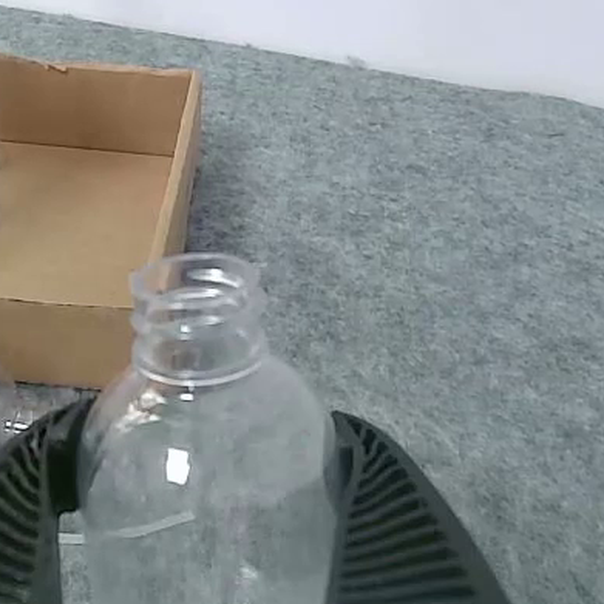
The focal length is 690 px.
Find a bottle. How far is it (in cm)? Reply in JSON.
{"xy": [207, 447], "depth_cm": 11.0}
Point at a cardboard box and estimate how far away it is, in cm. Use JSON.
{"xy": [98, 138], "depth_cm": 35.2}
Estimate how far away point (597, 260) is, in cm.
32.4
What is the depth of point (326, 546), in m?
0.113
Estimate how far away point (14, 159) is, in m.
0.350
